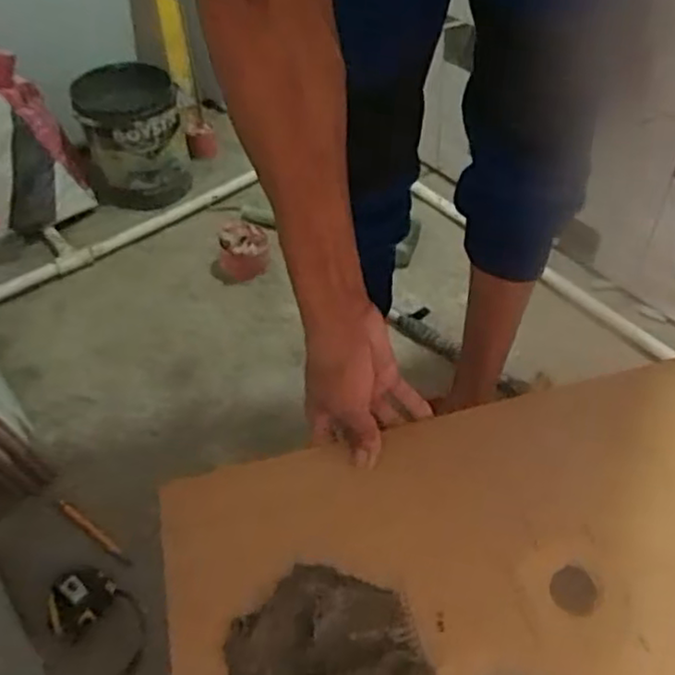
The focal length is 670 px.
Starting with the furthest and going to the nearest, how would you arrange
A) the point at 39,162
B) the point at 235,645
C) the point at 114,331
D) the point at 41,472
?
the point at 39,162
the point at 114,331
the point at 41,472
the point at 235,645

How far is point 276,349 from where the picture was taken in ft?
3.43

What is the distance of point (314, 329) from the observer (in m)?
0.48

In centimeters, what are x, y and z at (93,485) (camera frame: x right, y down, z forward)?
(-31.4, 19.2, 91.8)

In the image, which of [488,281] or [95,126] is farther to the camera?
[95,126]

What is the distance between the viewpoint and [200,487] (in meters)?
0.52

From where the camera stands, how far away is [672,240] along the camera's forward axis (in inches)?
36.93

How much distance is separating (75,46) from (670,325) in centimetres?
123.7

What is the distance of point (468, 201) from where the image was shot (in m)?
0.75

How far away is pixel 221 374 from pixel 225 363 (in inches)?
1.00

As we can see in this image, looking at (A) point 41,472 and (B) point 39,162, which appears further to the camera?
(B) point 39,162

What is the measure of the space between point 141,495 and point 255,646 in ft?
1.75

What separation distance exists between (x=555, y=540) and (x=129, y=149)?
3.360 ft

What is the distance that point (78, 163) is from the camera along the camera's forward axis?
52.84 inches

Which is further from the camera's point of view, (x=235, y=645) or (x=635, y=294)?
(x=635, y=294)

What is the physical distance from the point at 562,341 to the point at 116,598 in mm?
765

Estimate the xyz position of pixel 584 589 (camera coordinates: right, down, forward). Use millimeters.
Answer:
(167, 169, 444)

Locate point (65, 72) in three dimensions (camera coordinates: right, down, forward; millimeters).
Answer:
(-523, -517, 1351)

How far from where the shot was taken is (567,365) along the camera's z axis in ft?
3.63

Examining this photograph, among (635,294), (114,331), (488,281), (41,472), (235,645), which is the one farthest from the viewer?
(114,331)

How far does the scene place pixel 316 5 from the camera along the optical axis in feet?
1.27

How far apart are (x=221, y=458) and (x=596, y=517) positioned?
560 millimetres

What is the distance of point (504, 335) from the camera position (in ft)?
2.55
